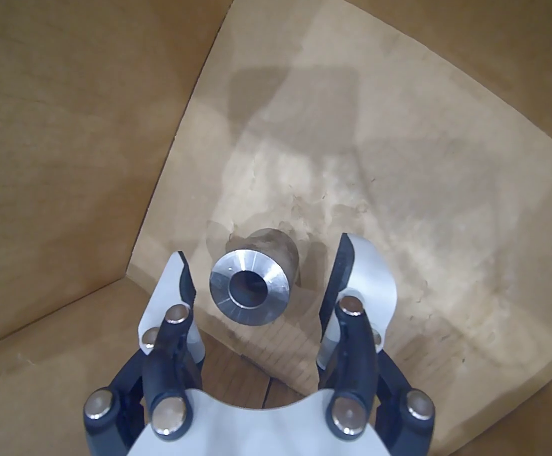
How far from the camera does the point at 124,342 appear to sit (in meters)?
0.150

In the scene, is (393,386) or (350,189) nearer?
(393,386)

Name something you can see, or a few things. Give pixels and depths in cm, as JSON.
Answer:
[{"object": "short metal cylinder", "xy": [250, 284], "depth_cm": 11.4}, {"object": "box floor", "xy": [408, 176], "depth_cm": 13.5}]

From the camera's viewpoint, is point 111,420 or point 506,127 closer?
point 111,420

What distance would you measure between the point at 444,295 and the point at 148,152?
0.200 meters

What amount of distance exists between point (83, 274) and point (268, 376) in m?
0.150

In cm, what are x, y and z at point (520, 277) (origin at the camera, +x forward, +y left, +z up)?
(13.2, -14.1, -2.9)

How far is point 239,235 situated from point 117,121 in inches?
3.64

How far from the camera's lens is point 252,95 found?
0.466ft

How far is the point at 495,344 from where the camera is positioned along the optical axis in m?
0.145

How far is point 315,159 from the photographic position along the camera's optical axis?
5.63 inches

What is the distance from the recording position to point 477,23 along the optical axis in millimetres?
82

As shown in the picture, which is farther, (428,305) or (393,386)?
(428,305)

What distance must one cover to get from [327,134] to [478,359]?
0.566 feet

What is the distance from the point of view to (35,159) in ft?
0.293

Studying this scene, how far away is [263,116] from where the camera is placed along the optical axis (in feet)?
0.472

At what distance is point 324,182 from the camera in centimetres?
14.5

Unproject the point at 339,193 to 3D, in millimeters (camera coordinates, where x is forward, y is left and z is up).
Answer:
(145, -37, 20)
